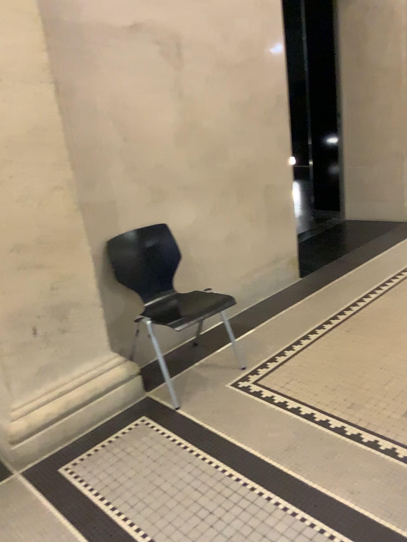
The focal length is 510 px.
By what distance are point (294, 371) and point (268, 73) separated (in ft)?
6.52

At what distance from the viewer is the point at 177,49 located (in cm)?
285

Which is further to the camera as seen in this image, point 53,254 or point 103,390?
point 103,390

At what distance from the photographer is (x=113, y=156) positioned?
267 cm

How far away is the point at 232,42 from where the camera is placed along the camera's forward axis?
3127 mm

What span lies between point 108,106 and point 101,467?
174 centimetres

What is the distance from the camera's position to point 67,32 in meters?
2.38

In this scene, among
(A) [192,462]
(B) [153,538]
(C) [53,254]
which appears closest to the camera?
(B) [153,538]

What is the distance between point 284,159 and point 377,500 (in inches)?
96.5

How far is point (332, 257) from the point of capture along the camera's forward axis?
14.6ft

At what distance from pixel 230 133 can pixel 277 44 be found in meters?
0.74

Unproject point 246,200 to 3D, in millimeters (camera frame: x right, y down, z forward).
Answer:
(297, -489, 3468)

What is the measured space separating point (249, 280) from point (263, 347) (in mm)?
695

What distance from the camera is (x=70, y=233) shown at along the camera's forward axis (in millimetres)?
2380

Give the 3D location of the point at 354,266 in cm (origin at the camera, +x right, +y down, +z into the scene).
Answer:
(122, -4, 409)

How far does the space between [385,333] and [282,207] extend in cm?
122

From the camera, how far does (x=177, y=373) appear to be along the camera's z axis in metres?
2.88

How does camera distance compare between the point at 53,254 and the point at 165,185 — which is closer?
the point at 53,254

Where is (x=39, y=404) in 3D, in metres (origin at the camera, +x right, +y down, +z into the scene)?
(-0.76, 0.62, 2.38)

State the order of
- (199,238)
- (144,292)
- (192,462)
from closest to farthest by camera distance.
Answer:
(192,462)
(144,292)
(199,238)

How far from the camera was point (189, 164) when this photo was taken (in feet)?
10.0

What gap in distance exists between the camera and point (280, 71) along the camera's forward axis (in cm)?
347

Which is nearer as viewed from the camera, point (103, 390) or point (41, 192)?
point (41, 192)
